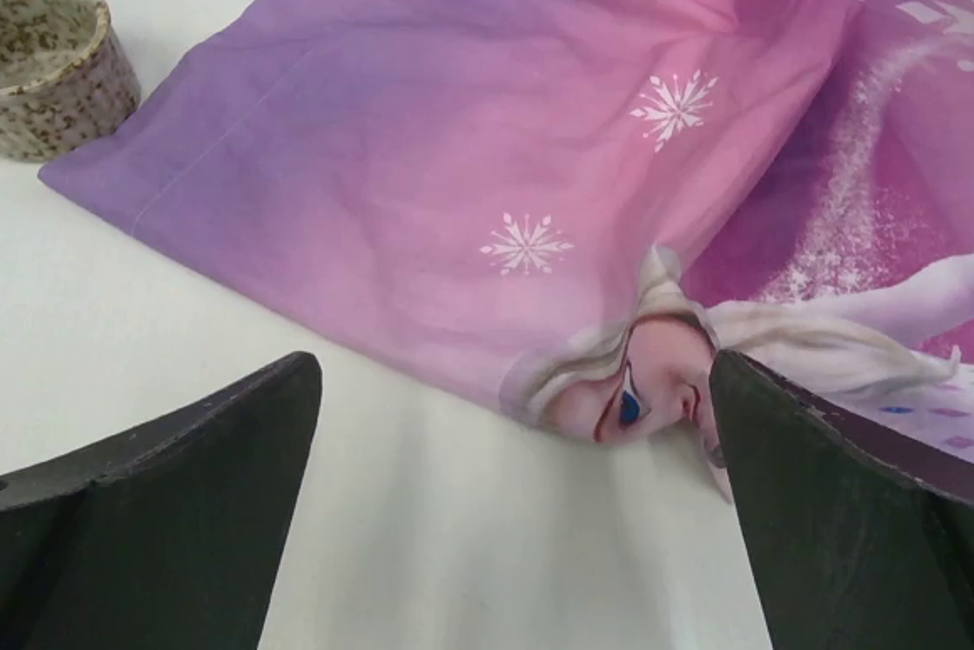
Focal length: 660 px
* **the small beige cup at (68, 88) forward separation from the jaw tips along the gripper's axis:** 5 inches
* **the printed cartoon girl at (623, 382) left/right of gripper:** right
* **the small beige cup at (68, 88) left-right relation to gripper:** left
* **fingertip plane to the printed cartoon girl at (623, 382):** 1 inch
